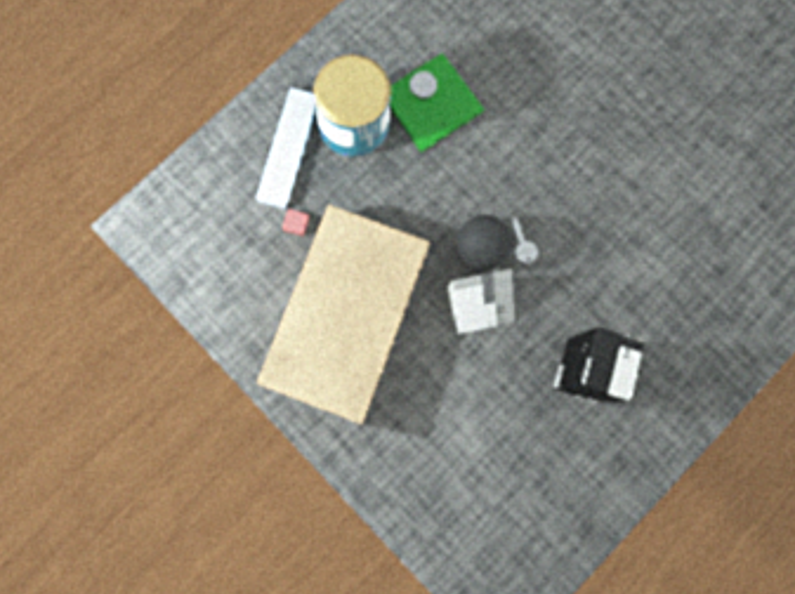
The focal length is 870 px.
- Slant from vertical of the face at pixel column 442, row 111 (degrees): 89
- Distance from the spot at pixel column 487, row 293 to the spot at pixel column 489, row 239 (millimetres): 56
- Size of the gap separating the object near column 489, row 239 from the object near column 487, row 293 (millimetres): 7
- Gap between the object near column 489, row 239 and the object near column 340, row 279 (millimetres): 29
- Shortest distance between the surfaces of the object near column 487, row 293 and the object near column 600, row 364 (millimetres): 56
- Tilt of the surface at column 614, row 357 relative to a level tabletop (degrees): 0
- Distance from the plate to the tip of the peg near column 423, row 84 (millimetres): 10
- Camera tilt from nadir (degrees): 8
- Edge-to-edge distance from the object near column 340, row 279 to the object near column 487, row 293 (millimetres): 34
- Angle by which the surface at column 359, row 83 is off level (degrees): 0
